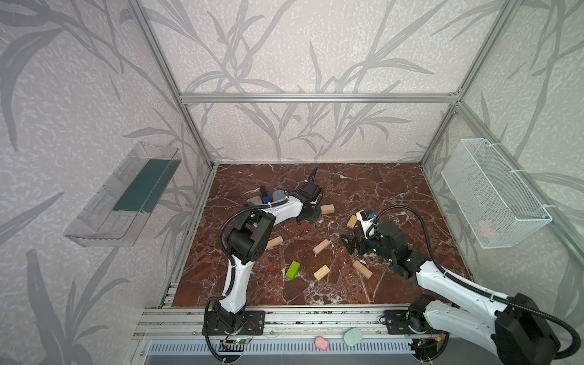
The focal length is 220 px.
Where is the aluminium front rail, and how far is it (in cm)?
(170, 321), 76.5 cm
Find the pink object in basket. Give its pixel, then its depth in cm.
(484, 227), 76.7 cm
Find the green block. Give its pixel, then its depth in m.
(293, 268), 0.854 m
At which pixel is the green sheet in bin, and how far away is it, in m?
(146, 188), 0.651 m
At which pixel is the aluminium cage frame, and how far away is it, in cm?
(567, 217), 58.7 cm
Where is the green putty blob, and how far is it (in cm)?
(352, 336), 70.7 cm
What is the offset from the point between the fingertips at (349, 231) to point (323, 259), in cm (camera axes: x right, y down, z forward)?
-9.4, 12.6, 6.1
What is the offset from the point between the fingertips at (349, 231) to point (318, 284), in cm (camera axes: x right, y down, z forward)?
-11.7, 20.1, 0.1
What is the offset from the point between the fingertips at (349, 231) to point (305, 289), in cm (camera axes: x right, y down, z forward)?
-16.5, 21.1, -1.1
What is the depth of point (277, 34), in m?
0.803
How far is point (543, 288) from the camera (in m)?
0.648
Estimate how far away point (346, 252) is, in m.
0.913
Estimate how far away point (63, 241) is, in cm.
52.8
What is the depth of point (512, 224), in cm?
60.9
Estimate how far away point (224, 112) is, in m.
1.036
